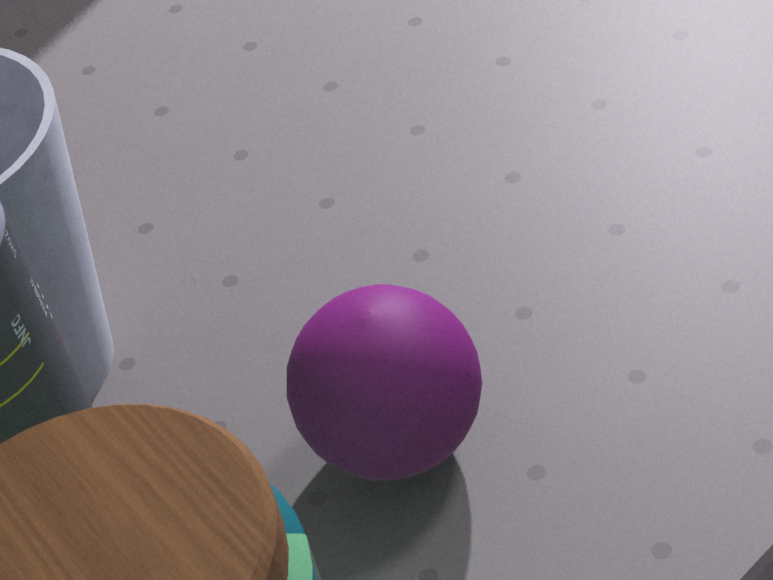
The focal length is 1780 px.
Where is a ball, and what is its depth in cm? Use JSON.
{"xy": [383, 383], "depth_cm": 48.9}
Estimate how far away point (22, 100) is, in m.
0.55
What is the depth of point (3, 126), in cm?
55.9
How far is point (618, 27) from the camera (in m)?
0.66
